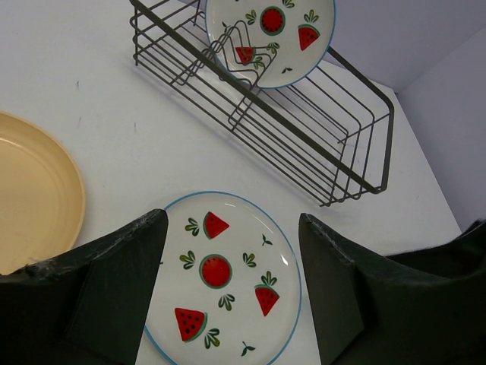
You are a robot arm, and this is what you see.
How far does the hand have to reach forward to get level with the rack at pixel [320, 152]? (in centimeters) about 19.6 cm
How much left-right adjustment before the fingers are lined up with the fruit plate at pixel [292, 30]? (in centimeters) 8.1 cm to the right
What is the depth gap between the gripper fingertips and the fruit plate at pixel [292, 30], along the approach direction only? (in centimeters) about 40.4 cm
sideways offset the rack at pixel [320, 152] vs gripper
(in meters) 0.104 m to the right
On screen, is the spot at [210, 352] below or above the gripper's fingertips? below
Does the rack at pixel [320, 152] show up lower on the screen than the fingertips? no
